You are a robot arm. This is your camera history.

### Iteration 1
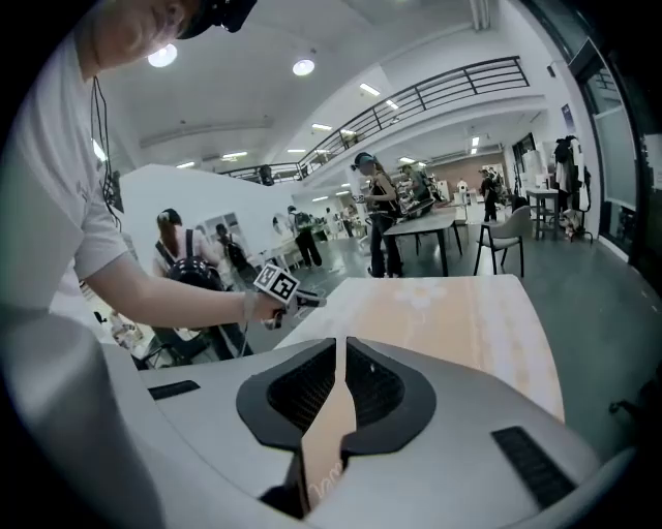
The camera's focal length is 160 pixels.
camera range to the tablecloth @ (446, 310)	1.2 feet
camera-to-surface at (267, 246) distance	11.3 feet
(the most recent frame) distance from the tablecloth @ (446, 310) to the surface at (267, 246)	12.1 feet

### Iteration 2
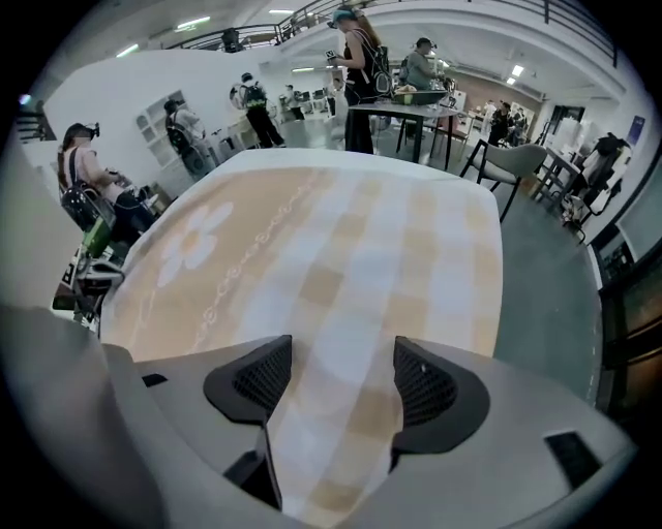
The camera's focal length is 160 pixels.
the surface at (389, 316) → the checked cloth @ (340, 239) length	0.3 feet
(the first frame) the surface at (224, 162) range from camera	16.9 feet
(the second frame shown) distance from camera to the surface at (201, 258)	0.5 feet
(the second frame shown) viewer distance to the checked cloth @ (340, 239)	0.5 feet
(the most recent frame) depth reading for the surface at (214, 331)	0.4 feet
